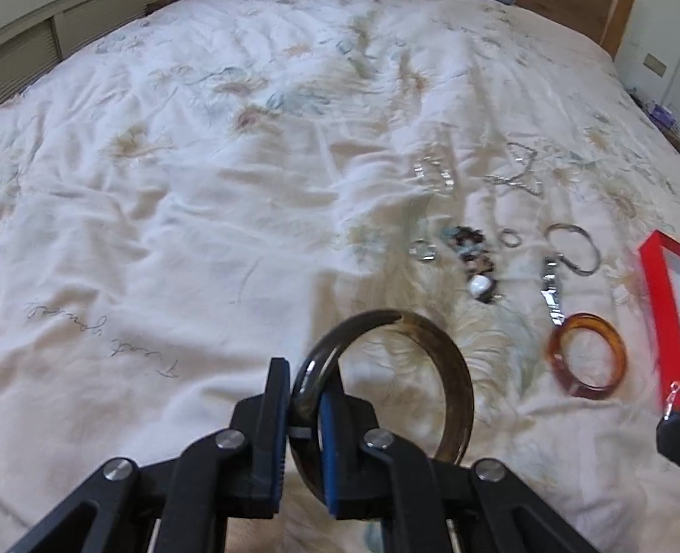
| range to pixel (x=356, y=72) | 18 in |
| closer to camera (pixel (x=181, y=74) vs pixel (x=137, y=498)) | Pixel (x=137, y=498) |
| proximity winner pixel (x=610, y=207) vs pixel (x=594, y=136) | Pixel (x=610, y=207) |
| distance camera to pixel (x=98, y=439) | 6 in |
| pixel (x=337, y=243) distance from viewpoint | 10 in |
